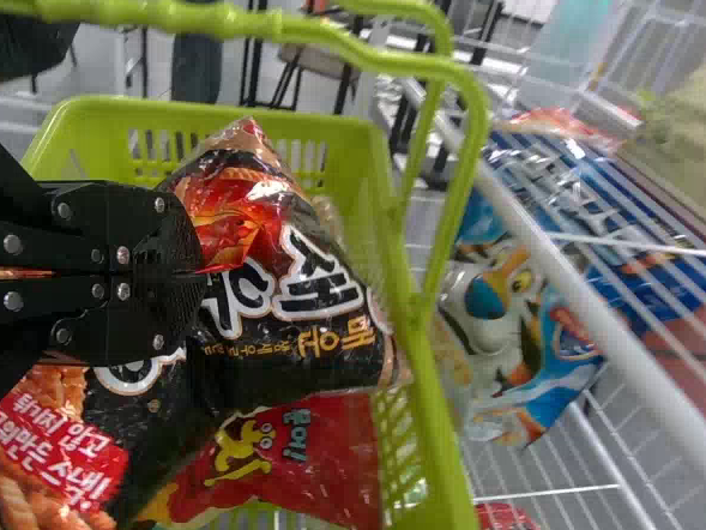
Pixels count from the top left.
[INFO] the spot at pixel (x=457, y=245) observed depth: 504 mm.
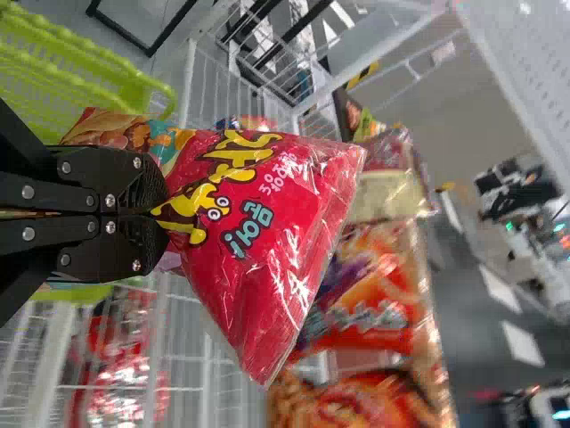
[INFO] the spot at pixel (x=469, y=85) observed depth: 1793 mm.
